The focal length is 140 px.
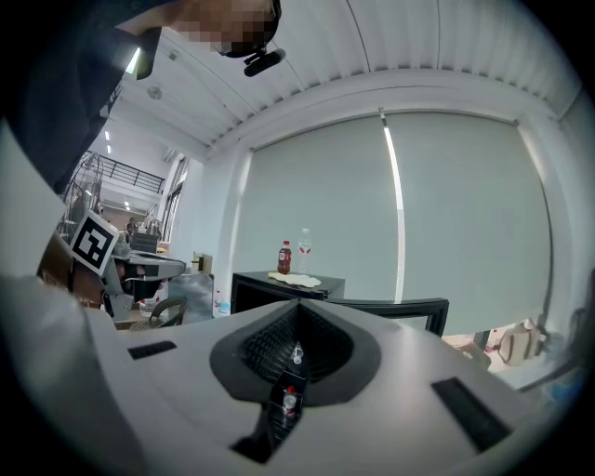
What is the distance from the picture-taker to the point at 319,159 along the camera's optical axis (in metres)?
1.326

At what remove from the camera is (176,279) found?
3.571 ft

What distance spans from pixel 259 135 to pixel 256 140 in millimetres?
122

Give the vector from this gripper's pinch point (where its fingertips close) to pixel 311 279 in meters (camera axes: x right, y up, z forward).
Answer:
(0.051, -0.124, 0.423)

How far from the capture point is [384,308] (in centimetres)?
28.4

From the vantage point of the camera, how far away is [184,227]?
7.433ft

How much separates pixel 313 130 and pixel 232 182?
4.041ft

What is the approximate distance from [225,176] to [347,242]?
1858mm

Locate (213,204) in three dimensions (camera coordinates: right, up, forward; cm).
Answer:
(-125.8, 42.0, 180.1)

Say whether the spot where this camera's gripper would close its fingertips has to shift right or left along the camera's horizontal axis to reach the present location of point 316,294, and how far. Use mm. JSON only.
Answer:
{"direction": "right", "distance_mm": 47}

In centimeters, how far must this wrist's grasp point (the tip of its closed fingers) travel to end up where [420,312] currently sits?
39.2

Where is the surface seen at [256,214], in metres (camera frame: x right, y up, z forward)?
(-0.536, 0.238, 1.627)

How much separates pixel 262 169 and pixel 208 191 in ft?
3.372

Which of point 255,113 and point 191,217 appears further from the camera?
point 191,217

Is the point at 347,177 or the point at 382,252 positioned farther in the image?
the point at 347,177

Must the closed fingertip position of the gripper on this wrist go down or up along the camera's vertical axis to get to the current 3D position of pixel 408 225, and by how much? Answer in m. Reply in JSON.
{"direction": "up", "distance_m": 0.116}

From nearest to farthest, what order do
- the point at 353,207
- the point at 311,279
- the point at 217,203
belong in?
the point at 311,279 < the point at 353,207 < the point at 217,203

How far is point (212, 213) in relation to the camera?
1769 millimetres

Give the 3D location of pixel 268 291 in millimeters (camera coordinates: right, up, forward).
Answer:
(-108, -192, 439)

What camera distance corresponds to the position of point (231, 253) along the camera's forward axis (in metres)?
1.695

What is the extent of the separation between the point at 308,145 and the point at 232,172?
1.064 m

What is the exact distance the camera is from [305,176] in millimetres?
1375

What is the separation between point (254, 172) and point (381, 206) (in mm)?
1653

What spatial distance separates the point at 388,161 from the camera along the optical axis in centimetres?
100.0

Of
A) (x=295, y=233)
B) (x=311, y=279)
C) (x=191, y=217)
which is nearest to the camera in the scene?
(x=311, y=279)

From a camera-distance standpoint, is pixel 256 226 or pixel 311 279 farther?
pixel 256 226

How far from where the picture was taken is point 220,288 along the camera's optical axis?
1523 millimetres
